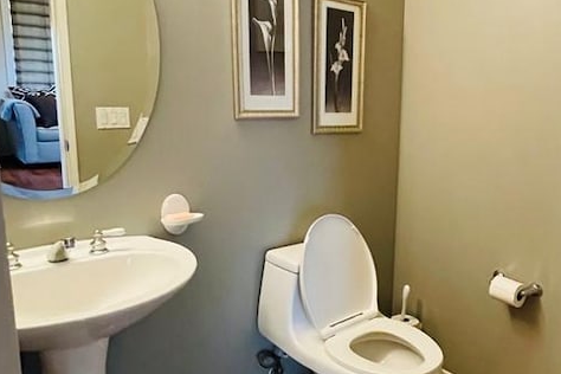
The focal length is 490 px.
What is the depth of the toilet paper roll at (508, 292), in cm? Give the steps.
Endpoints: (489, 282), (524, 298)
True size ≈ 15.1 cm
Size in pixels = √((524 − 489)² + (298 − 282)²) = 38 px
Depth = focal length × true size ÷ size in pixels = 490 × 15.1 ÷ 38 = 194.7 cm
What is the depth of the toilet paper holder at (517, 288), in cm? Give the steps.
Endpoints: (490, 279), (541, 295)
True size ≈ 20.7 cm
Size in pixels = √((541 − 490)² + (295 − 279)²) = 53 px
Depth = focal length × true size ÷ size in pixels = 490 × 20.7 ÷ 53 = 191.4 cm
